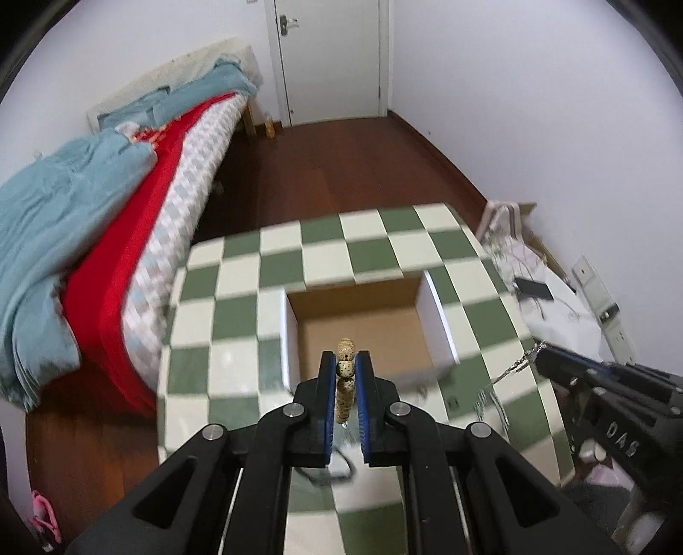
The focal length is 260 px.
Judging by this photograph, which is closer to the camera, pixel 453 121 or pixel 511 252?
pixel 511 252

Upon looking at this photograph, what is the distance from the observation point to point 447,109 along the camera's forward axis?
1.146 meters

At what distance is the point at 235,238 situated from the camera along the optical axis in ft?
1.532

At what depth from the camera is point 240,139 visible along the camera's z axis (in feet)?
6.079

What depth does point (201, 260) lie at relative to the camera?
17.31 inches

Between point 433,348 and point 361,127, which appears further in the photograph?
point 361,127

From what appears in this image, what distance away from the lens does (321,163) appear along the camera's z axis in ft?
4.836

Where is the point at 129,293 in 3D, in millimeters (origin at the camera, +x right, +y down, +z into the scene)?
(-393, 8, 364)

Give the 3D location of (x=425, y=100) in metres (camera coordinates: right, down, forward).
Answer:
(0.538, -1.243, 1.337)

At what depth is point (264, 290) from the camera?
0.395 metres

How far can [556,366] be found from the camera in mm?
117

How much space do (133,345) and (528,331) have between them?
651 mm

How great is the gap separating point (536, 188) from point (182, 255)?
116.9cm

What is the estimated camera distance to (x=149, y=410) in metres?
0.416

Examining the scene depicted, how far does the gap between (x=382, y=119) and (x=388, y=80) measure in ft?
1.246

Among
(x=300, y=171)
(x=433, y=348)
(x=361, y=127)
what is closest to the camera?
(x=433, y=348)

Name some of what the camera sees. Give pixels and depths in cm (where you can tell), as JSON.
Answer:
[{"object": "tan beaded bracelet", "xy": [345, 384]}, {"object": "white door", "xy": [329, 60]}, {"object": "open white cardboard box", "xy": [367, 325], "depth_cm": 35.4}, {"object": "chain", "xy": [512, 367]}, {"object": "bed", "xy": [131, 208], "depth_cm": 50.0}]

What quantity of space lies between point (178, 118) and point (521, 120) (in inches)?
68.66
